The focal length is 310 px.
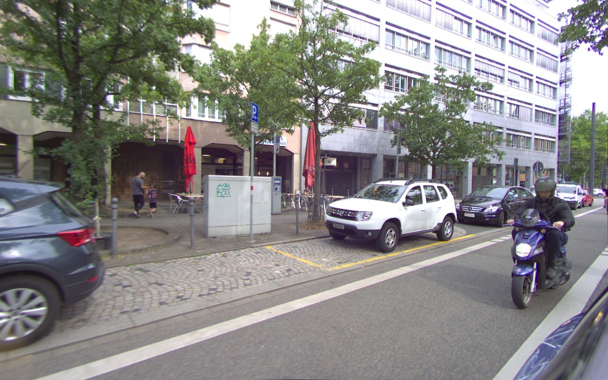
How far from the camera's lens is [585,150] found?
7561 centimetres

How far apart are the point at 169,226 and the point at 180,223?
2.13 ft

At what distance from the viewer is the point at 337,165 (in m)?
26.5

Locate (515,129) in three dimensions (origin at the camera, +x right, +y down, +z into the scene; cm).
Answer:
(2362, -598, 3446)

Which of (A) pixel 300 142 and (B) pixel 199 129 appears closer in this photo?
(B) pixel 199 129

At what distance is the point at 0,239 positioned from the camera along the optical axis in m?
2.74

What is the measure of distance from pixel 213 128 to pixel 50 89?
12.7 meters

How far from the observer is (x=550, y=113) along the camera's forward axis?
3877 centimetres

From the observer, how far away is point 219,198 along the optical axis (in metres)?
7.79

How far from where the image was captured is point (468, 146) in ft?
65.9

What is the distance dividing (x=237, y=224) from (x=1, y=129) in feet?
48.6

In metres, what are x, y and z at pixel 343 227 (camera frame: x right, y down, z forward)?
(1.01, 0.93, 7.39)

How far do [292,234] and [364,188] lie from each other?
2.38 m

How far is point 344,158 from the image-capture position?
2901 centimetres

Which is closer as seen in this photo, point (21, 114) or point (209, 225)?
point (209, 225)

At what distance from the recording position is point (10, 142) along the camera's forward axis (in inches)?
641

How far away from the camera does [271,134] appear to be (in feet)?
48.2

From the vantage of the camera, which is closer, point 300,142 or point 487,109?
point 300,142

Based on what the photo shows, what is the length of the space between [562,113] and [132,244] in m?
51.8

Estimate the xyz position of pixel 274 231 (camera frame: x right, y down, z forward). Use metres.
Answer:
(-0.72, 1.22, 8.77)

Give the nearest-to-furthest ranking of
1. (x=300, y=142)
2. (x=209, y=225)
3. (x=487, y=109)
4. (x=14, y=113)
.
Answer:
(x=209, y=225) < (x=14, y=113) < (x=300, y=142) < (x=487, y=109)

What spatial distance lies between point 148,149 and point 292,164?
918cm

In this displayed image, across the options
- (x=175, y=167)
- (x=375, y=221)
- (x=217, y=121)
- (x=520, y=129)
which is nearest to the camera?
(x=375, y=221)
